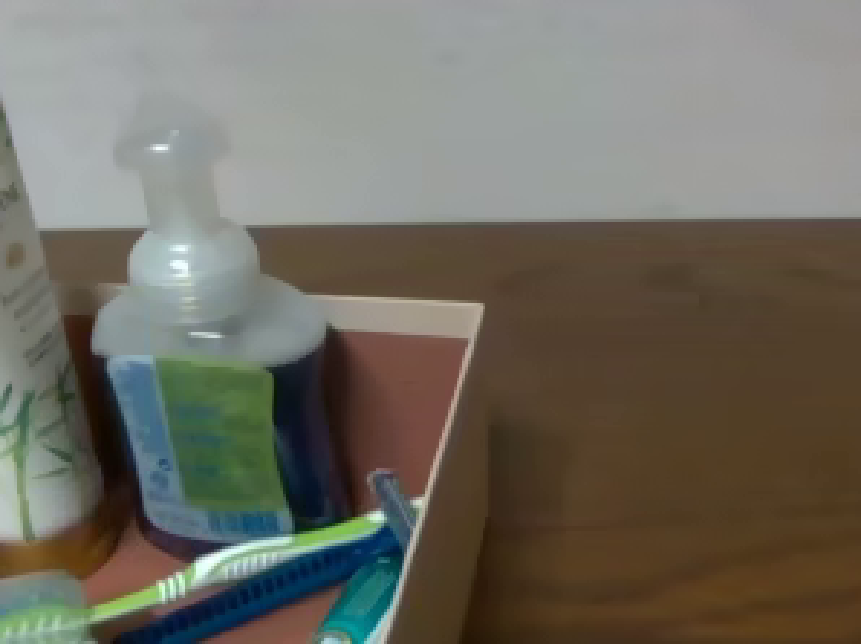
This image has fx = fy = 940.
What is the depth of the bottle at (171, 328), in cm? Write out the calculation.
Actual span ≈ 7.1 cm
Opposite edges: (93, 349), (303, 294)
Span in the image = √((303 − 93)² + (349 − 294)²) = 217 px
Distance = focal length × actual span / span in the image = 940 × 7.1 / 217 = 30.8 cm
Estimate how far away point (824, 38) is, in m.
0.538
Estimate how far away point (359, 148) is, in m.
0.600
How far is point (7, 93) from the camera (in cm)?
60.3
